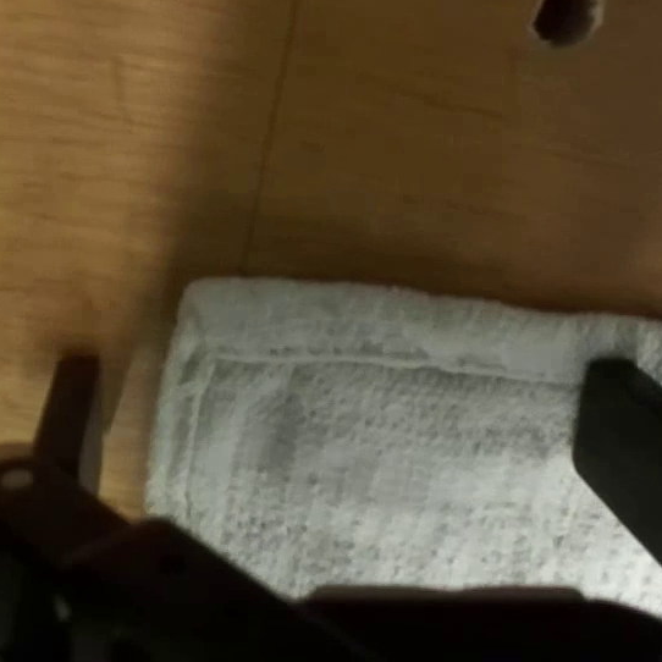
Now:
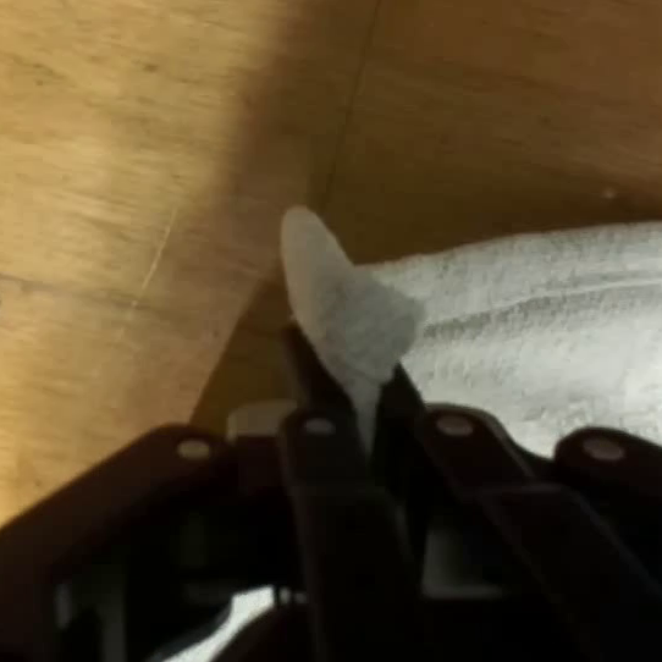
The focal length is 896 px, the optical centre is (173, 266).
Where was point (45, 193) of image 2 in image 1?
out of view
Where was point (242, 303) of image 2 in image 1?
hidden
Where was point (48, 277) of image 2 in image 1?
out of view
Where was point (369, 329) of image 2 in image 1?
moved
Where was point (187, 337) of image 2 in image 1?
hidden
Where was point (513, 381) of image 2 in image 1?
hidden
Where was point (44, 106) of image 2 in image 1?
out of view
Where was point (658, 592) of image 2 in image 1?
on the gripper
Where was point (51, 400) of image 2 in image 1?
out of view
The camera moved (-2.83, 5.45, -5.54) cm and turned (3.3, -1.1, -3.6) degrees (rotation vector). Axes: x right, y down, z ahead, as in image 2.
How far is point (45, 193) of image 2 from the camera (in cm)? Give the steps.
Match in image 1: out of view, so can't triangulate
Estimated depth ≈ 22.0 cm
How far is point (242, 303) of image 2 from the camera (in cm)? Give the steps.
Match in image 1: hidden, so can't triangulate
Estimated depth ≈ 22.5 cm
